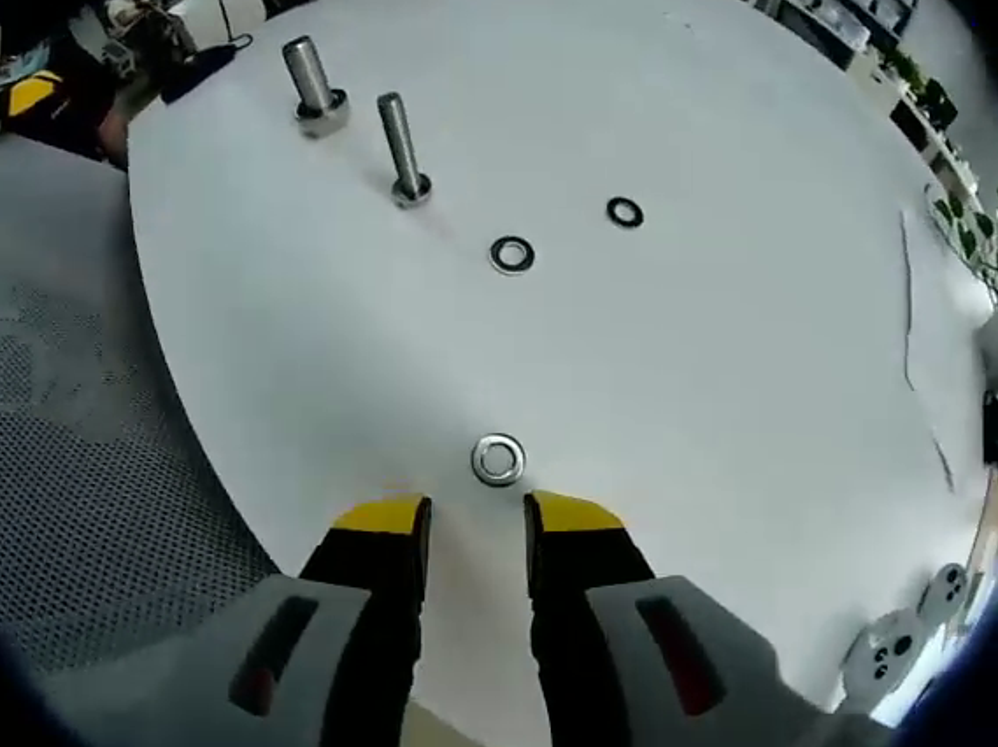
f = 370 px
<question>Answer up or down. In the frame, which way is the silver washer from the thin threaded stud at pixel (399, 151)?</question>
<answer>Down.</answer>
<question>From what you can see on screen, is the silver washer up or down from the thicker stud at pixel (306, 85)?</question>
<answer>Down.</answer>
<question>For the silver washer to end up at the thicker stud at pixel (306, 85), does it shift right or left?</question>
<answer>Left.</answer>
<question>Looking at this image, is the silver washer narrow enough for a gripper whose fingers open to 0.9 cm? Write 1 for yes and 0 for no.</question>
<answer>0</answer>
